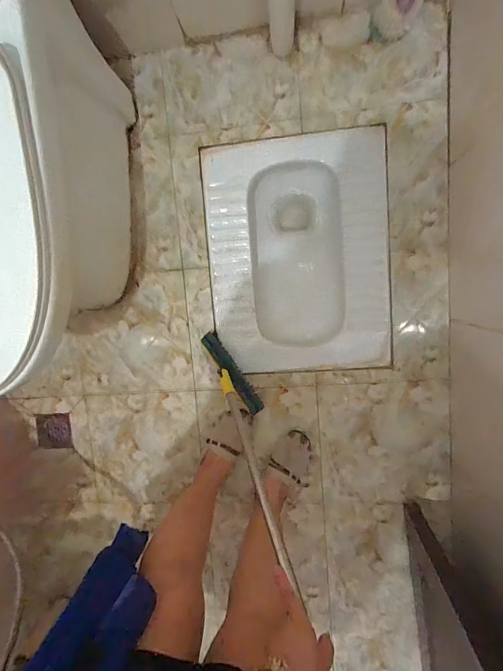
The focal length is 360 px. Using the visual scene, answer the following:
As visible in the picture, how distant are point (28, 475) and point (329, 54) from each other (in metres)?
1.260

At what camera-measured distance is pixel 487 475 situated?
68.2 centimetres

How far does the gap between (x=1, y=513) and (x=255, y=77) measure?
1231 millimetres

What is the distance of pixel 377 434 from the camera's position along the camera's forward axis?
864mm

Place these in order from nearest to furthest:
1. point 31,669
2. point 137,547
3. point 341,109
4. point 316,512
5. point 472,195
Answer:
point 31,669 → point 137,547 → point 472,195 → point 341,109 → point 316,512

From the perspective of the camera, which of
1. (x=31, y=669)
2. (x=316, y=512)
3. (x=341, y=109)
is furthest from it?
(x=316, y=512)

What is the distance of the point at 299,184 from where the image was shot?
929 mm

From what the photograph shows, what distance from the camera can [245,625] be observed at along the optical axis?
0.527 meters

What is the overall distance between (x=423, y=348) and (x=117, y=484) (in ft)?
2.743

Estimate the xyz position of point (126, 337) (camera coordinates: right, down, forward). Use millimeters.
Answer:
(-309, 5, 896)

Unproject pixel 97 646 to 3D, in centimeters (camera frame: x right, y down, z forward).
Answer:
(-19.1, 38.4, 44.8)

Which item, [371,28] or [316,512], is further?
[316,512]

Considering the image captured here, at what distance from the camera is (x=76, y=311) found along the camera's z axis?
892mm

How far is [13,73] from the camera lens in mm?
454

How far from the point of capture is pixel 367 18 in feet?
2.380

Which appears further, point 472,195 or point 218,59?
point 218,59

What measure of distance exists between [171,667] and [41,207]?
24.37 inches

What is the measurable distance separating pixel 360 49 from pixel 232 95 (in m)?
0.283

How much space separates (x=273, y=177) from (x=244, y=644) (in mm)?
927

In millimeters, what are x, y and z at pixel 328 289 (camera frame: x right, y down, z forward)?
(178, -106, 842)

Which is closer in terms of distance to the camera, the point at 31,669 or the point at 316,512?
the point at 31,669

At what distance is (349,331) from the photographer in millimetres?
845

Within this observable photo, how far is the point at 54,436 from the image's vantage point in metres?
0.958
